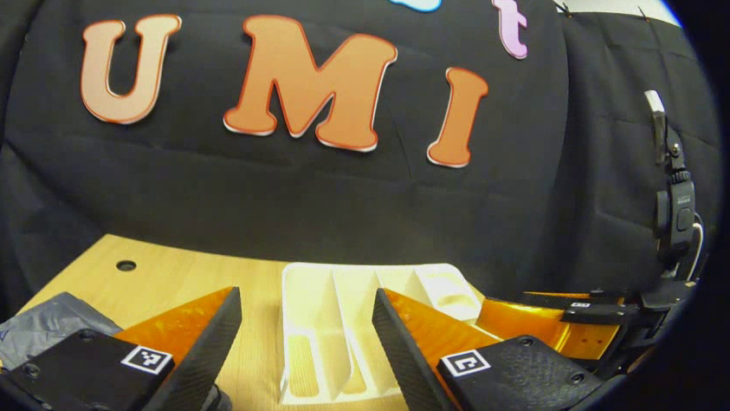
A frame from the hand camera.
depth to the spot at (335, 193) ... 71 centimetres.
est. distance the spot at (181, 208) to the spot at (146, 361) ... 67 centimetres.
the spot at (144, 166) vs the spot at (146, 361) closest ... The spot at (146, 361).
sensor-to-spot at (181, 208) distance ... 60 centimetres.
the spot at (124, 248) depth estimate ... 53 centimetres.
